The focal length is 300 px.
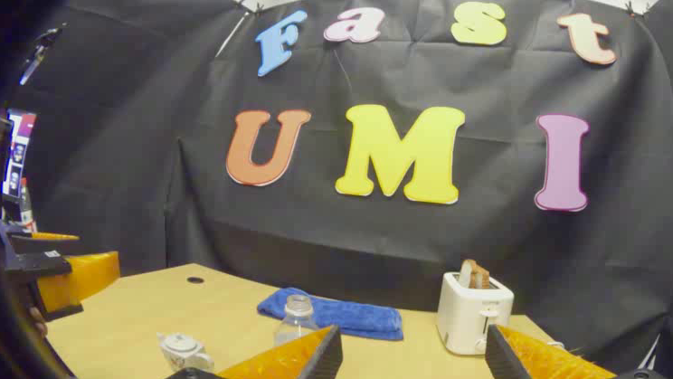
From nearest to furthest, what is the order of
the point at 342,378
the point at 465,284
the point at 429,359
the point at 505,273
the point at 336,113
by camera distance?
the point at 342,378 → the point at 429,359 → the point at 465,284 → the point at 505,273 → the point at 336,113

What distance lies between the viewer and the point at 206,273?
0.977 meters

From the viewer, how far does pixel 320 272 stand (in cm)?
87.0

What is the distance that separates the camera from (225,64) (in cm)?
130.6

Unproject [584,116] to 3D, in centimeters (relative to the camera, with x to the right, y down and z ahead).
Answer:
(67.9, -25.8, 57.4)

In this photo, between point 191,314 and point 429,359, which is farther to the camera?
point 191,314

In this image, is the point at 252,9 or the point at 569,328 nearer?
the point at 569,328

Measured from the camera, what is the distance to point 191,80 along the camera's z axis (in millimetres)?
1250

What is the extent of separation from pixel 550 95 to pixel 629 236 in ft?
1.750

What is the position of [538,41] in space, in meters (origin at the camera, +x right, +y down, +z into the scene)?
(0.661, -0.632, 0.719)

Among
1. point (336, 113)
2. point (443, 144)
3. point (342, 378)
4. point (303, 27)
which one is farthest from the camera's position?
point (303, 27)

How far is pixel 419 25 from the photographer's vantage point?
3.031 feet

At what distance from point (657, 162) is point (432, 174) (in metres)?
0.691

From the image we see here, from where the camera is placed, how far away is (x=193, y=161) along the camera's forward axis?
120.5 cm

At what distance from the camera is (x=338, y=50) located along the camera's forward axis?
1.038 metres

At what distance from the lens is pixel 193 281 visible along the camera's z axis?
0.862 metres

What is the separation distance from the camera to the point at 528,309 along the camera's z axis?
0.609 meters

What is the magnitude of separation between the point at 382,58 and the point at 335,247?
74.8cm

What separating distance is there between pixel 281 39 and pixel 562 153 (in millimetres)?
1279

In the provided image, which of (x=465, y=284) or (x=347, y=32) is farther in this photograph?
(x=347, y=32)

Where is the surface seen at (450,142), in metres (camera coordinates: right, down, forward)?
(0.318, -0.155, 0.767)

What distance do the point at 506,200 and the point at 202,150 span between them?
3.951 ft

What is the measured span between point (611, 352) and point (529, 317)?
0.305 m
